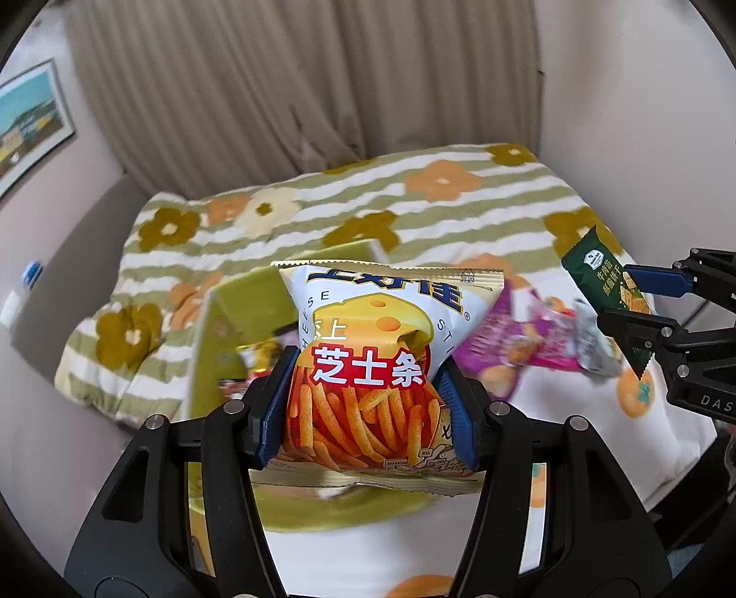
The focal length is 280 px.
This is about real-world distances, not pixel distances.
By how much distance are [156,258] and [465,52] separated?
148.9cm

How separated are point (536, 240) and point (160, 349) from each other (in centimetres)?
116.9

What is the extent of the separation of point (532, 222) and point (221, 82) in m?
1.284

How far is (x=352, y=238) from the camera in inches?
33.85

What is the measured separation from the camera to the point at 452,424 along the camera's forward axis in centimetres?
8.1

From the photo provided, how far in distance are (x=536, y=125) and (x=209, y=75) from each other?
1460mm

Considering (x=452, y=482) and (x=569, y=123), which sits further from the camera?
(x=569, y=123)

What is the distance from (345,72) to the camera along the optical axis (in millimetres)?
901

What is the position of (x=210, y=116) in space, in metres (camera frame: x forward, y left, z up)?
(0.930, 0.679, 0.721)

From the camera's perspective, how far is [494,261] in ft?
2.294

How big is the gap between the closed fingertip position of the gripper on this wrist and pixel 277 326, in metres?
0.296

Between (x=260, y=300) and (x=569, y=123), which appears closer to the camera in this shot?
(x=260, y=300)

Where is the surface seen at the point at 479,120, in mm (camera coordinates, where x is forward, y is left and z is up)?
(1101, -520, 761)

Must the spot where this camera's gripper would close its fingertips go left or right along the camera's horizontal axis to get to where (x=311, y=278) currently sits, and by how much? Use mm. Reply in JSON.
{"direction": "left", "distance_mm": 22}

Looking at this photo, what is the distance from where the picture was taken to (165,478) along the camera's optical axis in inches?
1.81

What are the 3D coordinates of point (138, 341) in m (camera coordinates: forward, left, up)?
(0.651, 0.708, -0.178)

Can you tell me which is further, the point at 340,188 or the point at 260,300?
the point at 340,188

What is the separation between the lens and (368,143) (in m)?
1.169

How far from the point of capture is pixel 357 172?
1113mm

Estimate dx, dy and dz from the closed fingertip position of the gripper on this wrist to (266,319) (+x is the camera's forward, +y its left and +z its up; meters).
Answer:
(0.255, 0.145, -0.017)

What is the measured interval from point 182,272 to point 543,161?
1591 mm

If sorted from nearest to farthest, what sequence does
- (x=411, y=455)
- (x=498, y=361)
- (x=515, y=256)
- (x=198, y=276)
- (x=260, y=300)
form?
1. (x=411, y=455)
2. (x=498, y=361)
3. (x=260, y=300)
4. (x=515, y=256)
5. (x=198, y=276)

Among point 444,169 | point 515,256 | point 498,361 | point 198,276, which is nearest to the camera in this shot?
point 498,361

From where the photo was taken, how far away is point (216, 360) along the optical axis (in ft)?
1.055

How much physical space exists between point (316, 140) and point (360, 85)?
0.997 ft

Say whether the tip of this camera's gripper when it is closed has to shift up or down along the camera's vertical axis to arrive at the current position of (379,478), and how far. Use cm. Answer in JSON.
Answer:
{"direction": "down", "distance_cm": 3.9}

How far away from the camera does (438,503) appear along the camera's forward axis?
0.245m
